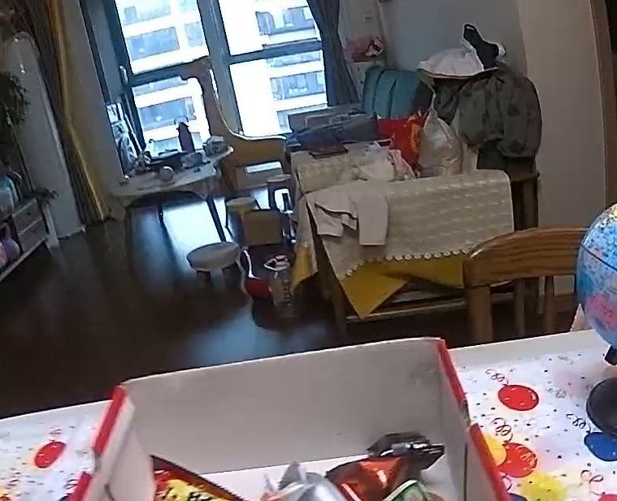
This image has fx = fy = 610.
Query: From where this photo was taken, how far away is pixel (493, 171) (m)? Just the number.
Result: 2.05
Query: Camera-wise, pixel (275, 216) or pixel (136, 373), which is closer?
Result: pixel (136, 373)
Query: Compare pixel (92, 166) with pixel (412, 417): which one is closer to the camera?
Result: pixel (412, 417)
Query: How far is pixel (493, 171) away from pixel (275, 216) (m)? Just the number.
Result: 1.41
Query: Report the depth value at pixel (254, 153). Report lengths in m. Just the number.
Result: 4.55
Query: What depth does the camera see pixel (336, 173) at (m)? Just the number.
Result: 2.61
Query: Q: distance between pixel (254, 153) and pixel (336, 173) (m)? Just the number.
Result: 2.04
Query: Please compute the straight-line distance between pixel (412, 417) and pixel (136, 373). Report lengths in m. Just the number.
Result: 2.00
